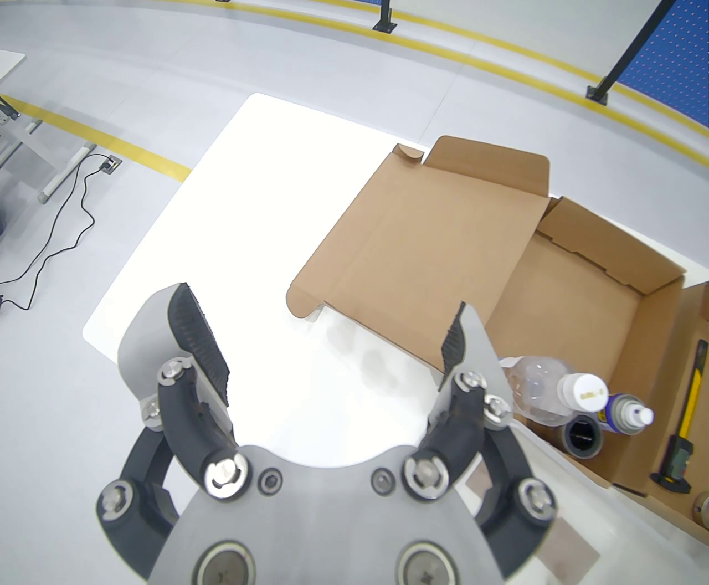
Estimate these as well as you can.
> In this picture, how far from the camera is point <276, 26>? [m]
About 1.85 m from the camera.
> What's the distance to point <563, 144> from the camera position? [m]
I'd say 1.40 m.
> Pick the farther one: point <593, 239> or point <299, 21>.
Farther: point <299, 21>
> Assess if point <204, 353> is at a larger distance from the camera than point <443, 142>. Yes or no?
No.
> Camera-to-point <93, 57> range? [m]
Roughly 1.93 m from the viewpoint.
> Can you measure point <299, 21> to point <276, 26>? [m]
Straight line: 0.17 m.
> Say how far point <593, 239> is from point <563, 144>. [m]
1.57 m
